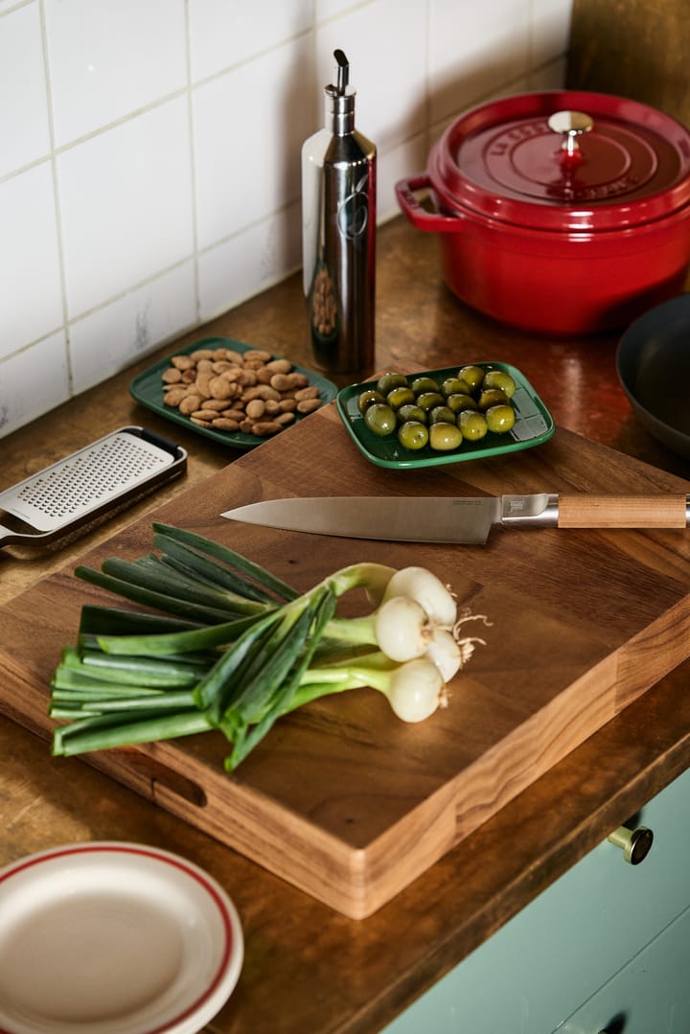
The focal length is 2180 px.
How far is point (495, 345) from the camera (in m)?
1.95
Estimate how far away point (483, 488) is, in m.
1.65
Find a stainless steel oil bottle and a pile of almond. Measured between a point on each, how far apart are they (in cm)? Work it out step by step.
Stainless steel oil bottle: at (339, 236), depth: about 182.4 cm
Pile of almond: at (239, 391), depth: about 182.9 cm
Difference across the image: about 15.5 cm
Depth difference = 182.9 - 182.4 = 0.5 cm
Straight-line distance = sqrt(difference across the image^2 + depth difference^2) = sqrt(15.5^2 + 0.5^2) = 15.5 cm
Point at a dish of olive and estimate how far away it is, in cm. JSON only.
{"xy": [444, 416], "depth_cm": 167.8}
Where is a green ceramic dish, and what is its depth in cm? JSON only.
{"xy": [481, 448], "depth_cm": 166.5}
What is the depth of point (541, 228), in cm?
185.3
